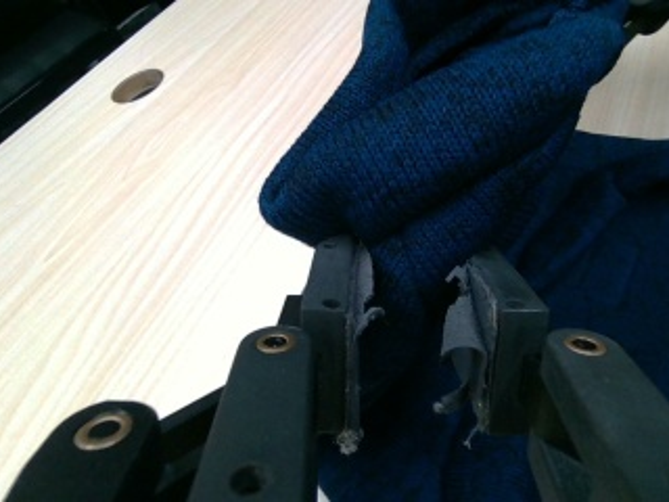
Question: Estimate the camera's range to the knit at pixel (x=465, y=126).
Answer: 4 inches.

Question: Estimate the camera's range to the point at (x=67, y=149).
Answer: 15 inches.

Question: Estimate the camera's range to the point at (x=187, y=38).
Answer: 18 inches.

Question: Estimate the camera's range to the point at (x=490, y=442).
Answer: 6 inches.

